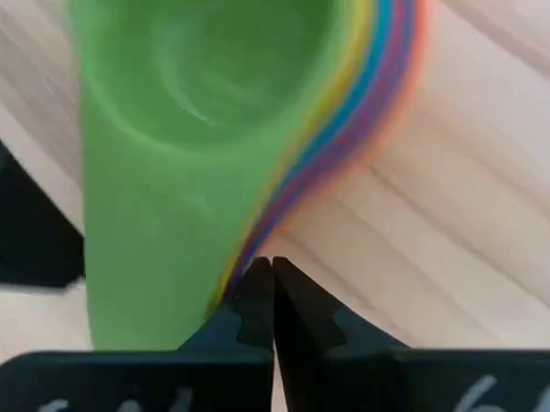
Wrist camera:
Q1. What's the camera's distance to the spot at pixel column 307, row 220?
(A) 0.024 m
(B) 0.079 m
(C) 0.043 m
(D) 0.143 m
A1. D

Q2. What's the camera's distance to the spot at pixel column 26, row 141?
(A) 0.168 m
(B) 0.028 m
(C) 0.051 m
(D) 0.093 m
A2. A

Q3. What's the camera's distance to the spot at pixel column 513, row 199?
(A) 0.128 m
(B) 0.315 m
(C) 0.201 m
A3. A

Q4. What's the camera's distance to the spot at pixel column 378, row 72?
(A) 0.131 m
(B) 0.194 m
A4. A

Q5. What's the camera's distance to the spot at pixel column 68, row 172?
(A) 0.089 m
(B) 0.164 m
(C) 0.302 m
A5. B

